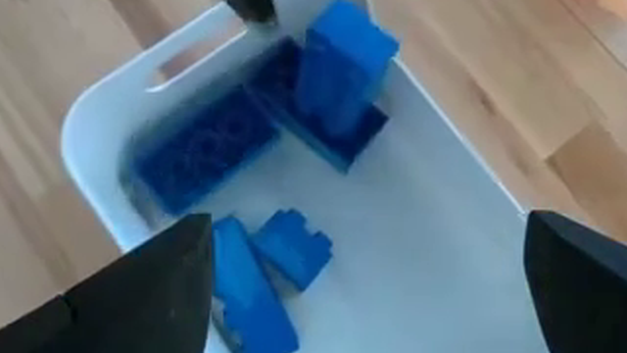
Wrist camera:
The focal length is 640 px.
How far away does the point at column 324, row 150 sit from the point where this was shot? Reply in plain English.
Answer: I'd estimate 30.3 cm.
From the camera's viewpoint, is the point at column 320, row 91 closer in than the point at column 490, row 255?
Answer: yes
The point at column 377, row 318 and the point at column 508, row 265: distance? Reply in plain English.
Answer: I'd say 6.9 cm.
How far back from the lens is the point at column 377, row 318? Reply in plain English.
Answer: The camera is 30.4 cm from the point at column 377, row 318.
